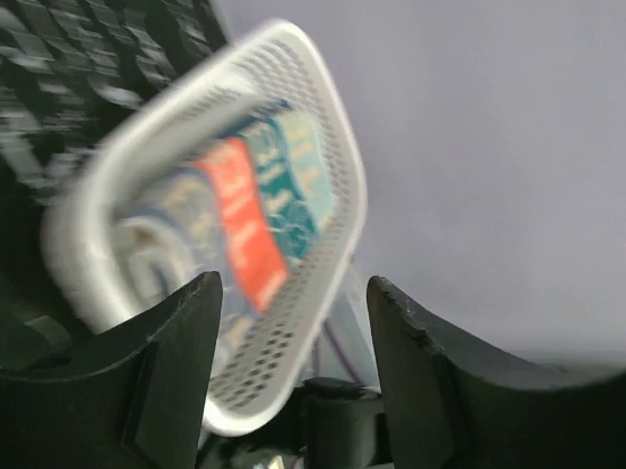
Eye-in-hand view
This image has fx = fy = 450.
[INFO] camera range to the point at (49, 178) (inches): 11.5
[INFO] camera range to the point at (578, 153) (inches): 19.4
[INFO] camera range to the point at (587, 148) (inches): 19.1
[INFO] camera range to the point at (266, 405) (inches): 13.3
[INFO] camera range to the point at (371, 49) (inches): 20.0
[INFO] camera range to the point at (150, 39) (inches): 14.9
